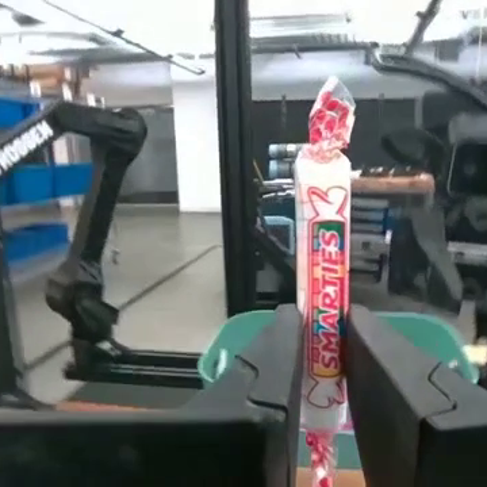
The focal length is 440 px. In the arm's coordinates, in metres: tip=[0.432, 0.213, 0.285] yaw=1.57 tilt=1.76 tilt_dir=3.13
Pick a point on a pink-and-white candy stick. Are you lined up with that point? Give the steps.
Pink-and-white candy stick: at (328, 232)
Going straight down, the gripper lands at: (329, 319)
Offset right in the picture ≈ 0.001 m
Offset up in the picture ≈ -0.007 m (measured in the arm's xy plane; from this camera angle, the point appears above the landing spot)
Picture right, in the arm's axes = (cos(yaw), sin(yaw)) = (cos(1.57), sin(1.57)) = (0.001, 1.000)
Picture up, in the arm's axes = (-sin(yaw), cos(yaw)) = (-1.000, 0.001)
Move = offset right * picture right + offset up * picture up = 0.001 * (0.001, 1.000) + (-0.007) * (-1.000, 0.001) = (0.007, 0.001) m
Goal = tip + move = (0.432, 0.213) + (0.007, 0.001) = (0.439, 0.214) m
Length of the move = sqrt(0.007^2 + 0.001^2) = 0.007 m
Lined up (within 0.02 m)? 0.007 < 0.02, so yes
